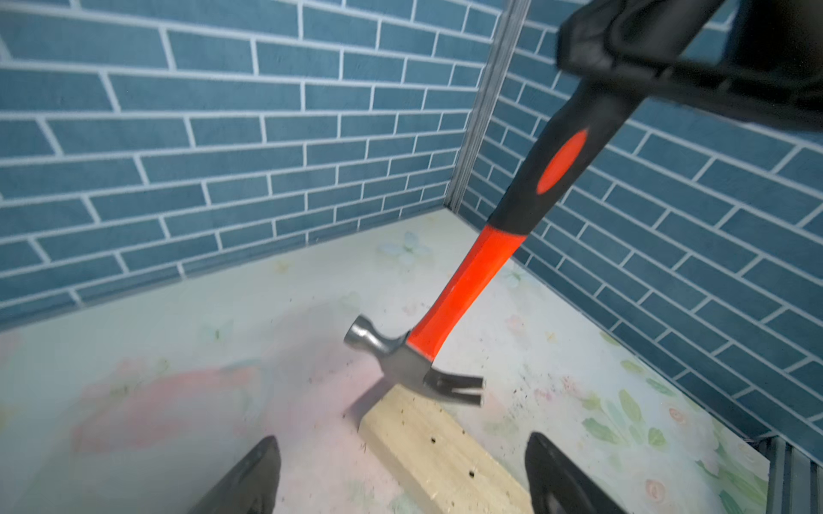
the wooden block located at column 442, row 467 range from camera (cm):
30
